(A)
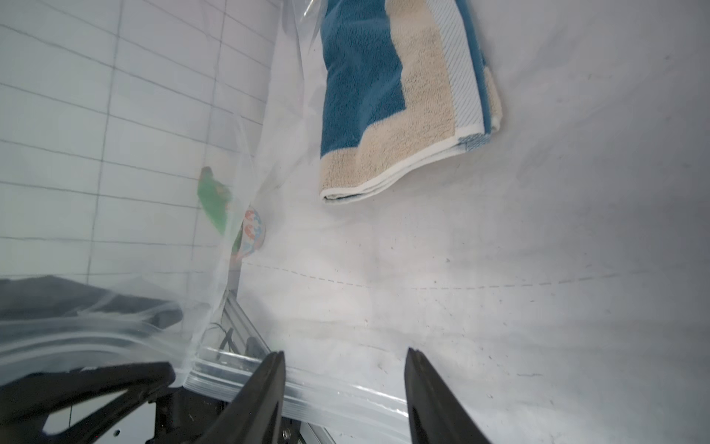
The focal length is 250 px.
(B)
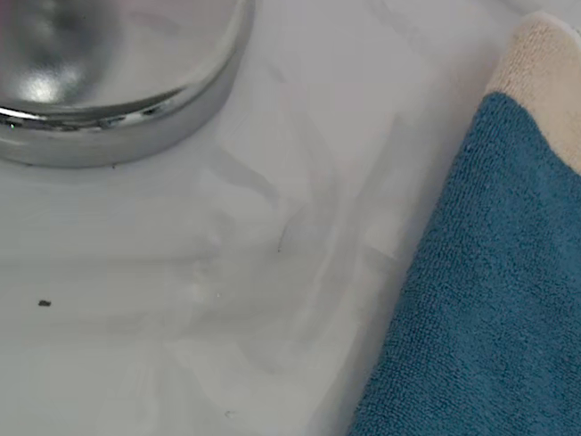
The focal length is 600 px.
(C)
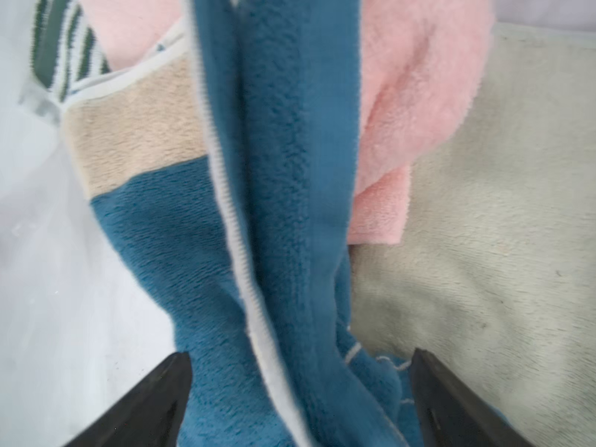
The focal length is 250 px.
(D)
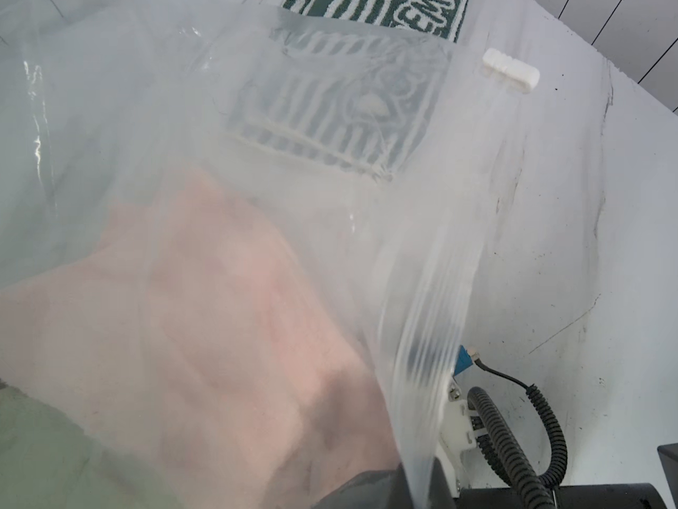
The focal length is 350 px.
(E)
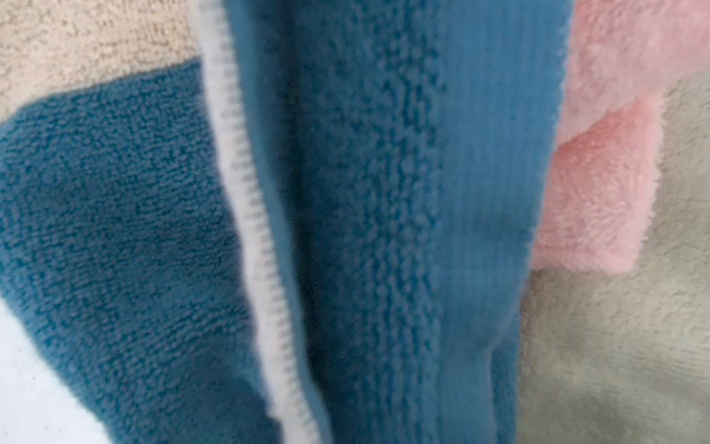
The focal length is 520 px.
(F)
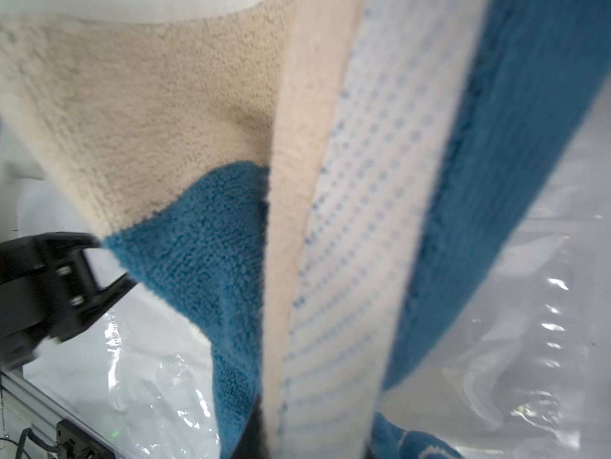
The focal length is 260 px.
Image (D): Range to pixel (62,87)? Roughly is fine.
0.38 m
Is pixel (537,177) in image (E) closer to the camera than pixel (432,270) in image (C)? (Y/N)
Y
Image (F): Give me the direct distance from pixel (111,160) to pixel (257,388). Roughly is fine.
0.06 m
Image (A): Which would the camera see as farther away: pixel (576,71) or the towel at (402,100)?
The towel at (402,100)
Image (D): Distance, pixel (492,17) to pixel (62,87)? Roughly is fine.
0.44 m
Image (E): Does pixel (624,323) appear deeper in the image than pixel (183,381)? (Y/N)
Y
